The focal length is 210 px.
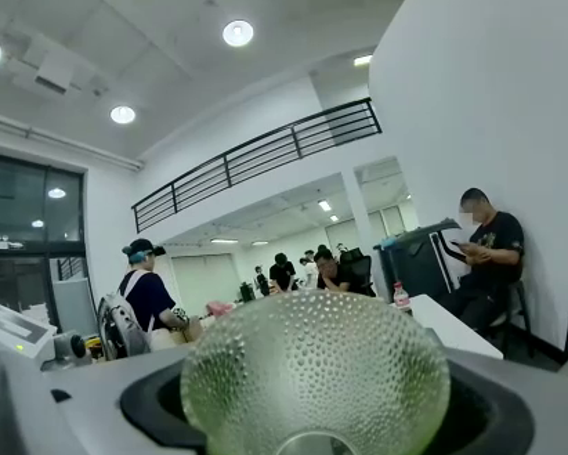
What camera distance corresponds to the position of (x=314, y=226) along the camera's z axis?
23.456 feet

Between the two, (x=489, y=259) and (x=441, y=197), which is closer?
(x=489, y=259)

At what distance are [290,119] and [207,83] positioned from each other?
2.13 m

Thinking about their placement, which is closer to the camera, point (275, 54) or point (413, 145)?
point (413, 145)

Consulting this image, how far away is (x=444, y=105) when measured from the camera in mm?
1343

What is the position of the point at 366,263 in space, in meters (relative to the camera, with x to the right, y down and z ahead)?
(1.058, 0.458, 2.496)

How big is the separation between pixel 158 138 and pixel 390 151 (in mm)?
5640

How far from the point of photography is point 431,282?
1.42 metres

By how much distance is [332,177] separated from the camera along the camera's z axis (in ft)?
11.94

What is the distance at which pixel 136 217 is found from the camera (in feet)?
17.50

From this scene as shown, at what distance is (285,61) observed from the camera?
153.53 inches

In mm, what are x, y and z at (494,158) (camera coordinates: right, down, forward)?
(1386, -507, 958)

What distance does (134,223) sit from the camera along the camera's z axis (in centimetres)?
531.8

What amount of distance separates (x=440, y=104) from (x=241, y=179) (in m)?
3.64

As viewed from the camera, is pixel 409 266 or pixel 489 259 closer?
pixel 489 259

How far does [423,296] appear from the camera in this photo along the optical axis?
88.7 centimetres

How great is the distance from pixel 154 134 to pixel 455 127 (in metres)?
6.33
